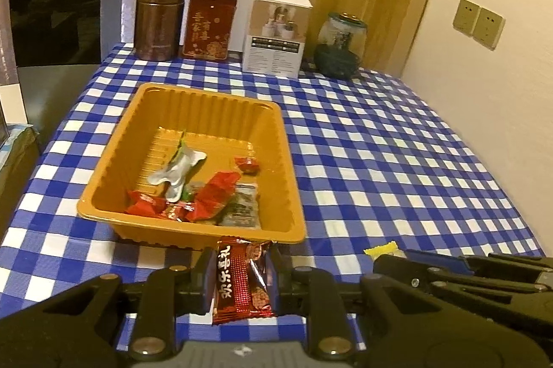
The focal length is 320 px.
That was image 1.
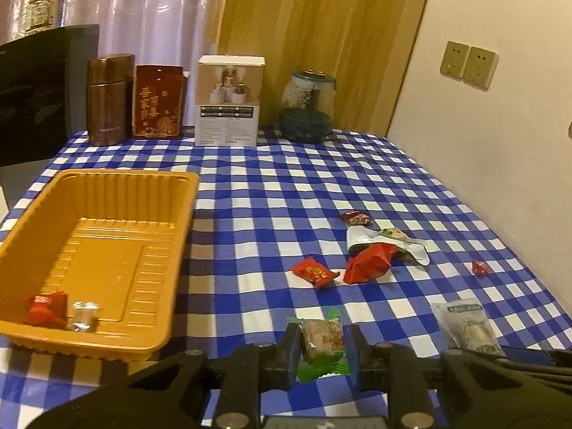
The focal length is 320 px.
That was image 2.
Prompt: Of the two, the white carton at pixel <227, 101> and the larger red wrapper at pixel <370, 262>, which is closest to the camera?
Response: the larger red wrapper

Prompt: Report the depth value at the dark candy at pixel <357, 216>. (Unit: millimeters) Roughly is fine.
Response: 470 mm

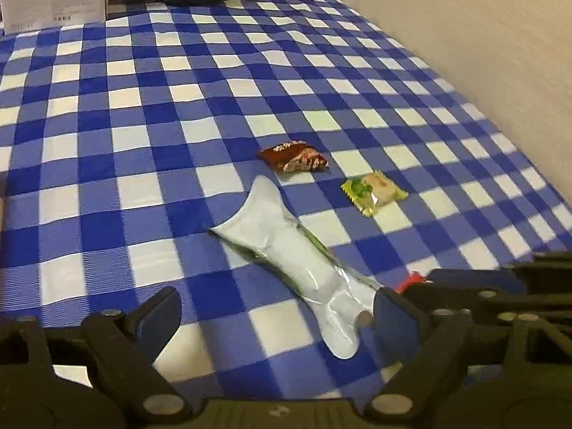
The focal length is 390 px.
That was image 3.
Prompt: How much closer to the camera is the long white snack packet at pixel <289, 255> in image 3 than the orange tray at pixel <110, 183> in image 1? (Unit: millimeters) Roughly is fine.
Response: 91 mm

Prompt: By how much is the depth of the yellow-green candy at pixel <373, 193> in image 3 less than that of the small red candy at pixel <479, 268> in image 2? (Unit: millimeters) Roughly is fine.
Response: 159 mm

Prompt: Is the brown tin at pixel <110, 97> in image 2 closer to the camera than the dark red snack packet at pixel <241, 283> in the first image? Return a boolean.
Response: false

